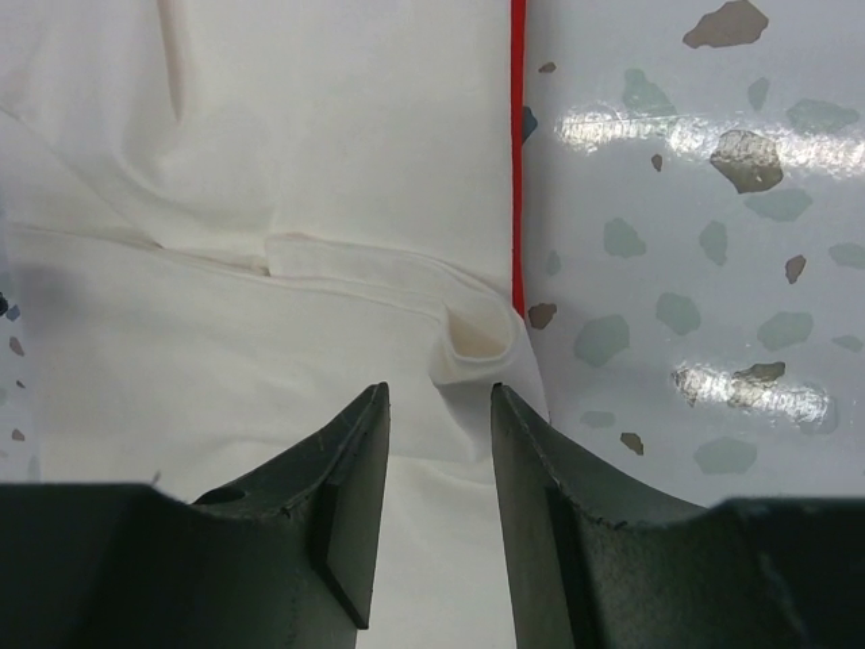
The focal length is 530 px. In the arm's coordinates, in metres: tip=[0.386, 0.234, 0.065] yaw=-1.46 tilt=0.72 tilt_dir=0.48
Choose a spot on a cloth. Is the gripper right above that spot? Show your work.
Cloth: pixel (257, 199)
Going straight down, the gripper lands at: (462, 372)
Offset right in the image ≈ -0.081 m
Offset up in the image ≈ 0.055 m
Image right, in the arm's axes = (cos(yaw), sin(yaw)) = (cos(-1.46), sin(-1.46)) = (0.111, -0.994)
Image up, in the arm's axes = (-sin(yaw), cos(yaw)) = (0.994, 0.111)
Move = offset right × image right + offset up × image up = -0.081 × (0.111, -0.994) + 0.055 × (0.994, 0.111) = (0.046, 0.087) m
Target = tip + move = (0.386, 0.234) + (0.046, 0.087) = (0.432, 0.321) m
Distance to move = √(0.046² + 0.087²) = 0.098 m
Lined up (within 0.02 m)? 0.098 ≥ 0.02, so no
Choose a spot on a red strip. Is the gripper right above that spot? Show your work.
Red strip: pixel (518, 175)
Going straight down, the gripper lands at: (462, 372)
Offset right in the image ≈ 0.013 m
Offset up in the image ≈ 0.063 m
Image right, in the arm's axes = (cos(yaw), sin(yaw)) = (cos(-1.46), sin(-1.46)) = (0.111, -0.994)
Image up, in the arm's axes = (-sin(yaw), cos(yaw)) = (0.994, 0.111)
Move = offset right × image right + offset up × image up = 0.013 × (0.111, -0.994) + 0.063 × (0.994, 0.111) = (0.064, -0.006) m
Target = tip + move = (0.386, 0.234) + (0.064, -0.006) = (0.450, 0.228) m
Distance to move = √(0.064² + (-0.006)²) = 0.064 m
Lined up (within 0.02 m)? 0.064 ≥ 0.02, so no
